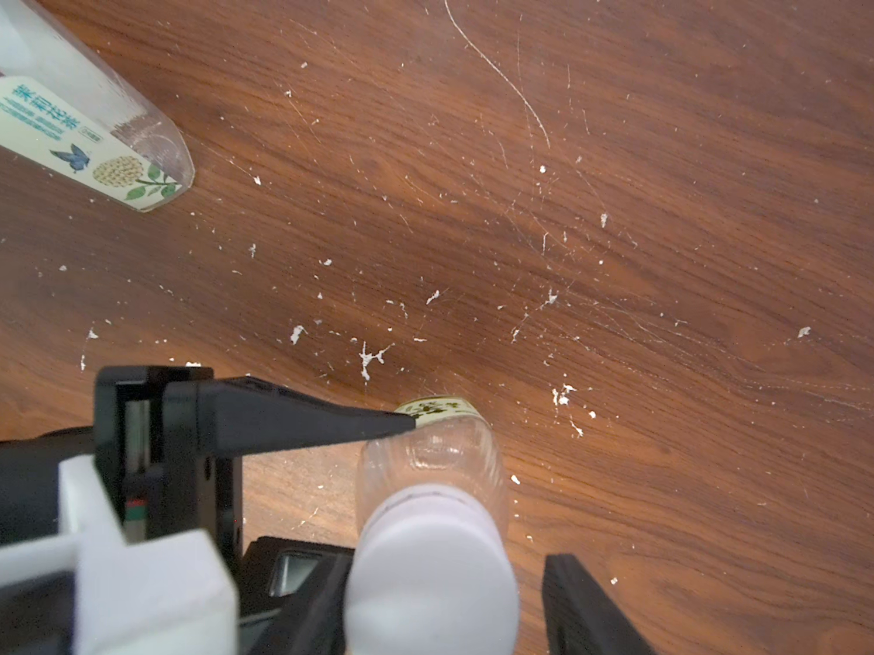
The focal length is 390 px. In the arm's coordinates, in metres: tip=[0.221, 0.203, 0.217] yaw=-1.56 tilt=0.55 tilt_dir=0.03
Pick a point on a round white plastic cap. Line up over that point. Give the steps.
Round white plastic cap: at (432, 607)
Going straight down, the gripper lands at: (432, 576)
Error right in the picture ≈ 0.000 m
Error up in the picture ≈ -0.002 m
Picture right, in the arm's axes = (cos(yaw), sin(yaw)) = (cos(-1.56), sin(-1.56)) = (0.011, -1.000)
Picture up, in the arm's axes = (-sin(yaw), cos(yaw)) = (1.000, 0.011)
Move = error right × picture right + error up × picture up = 0.000 × (0.011, -1.000) + (-0.002) × (1.000, 0.011) = (-0.002, 0.000) m
Target = tip + move = (0.221, 0.203) + (-0.002, 0.000) = (0.219, 0.203) m
Length of the move = √((-0.002)² + 0.000²) = 0.002 m
Lined up to begin with (within 0.02 m)? 0.002 < 0.02, so yes
